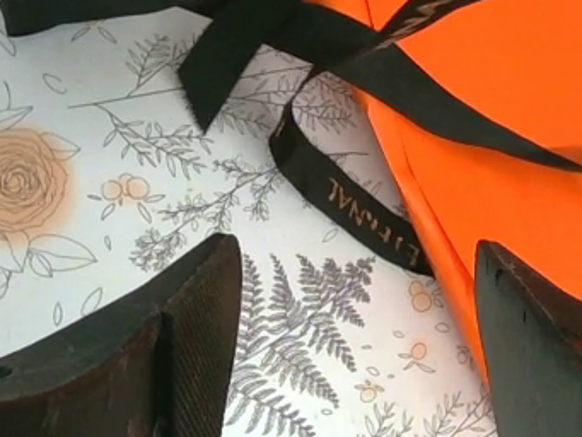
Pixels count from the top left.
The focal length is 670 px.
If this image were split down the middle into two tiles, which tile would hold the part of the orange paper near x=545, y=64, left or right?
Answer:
right
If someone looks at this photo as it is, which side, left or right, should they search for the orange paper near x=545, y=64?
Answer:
right
